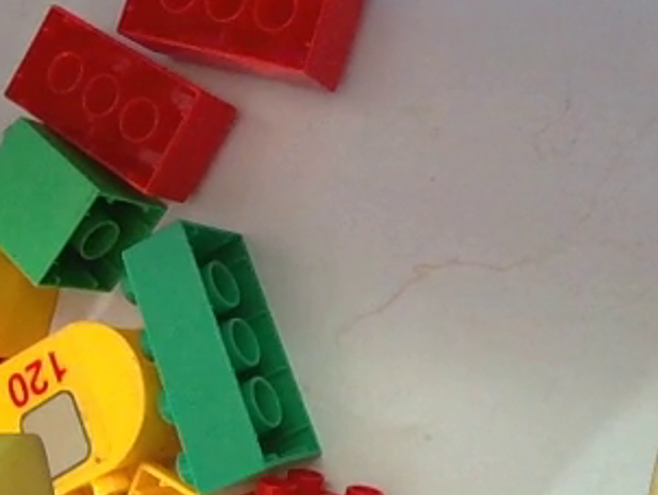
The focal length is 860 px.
* **the spot at pixel (336, 319) camera range:** 22.8 centimetres
* **the spot at pixel (234, 393) observed depth:** 20.2 centimetres
* **depth to the spot at pixel (587, 478):** 19.9 centimetres
* **Distance (the spot at pixel (502, 160), the spot at pixel (469, 142)):** 1.0 centimetres
* **depth at the spot at pixel (469, 142):** 21.8 centimetres
* **the spot at pixel (319, 439) depth:** 22.6 centimetres
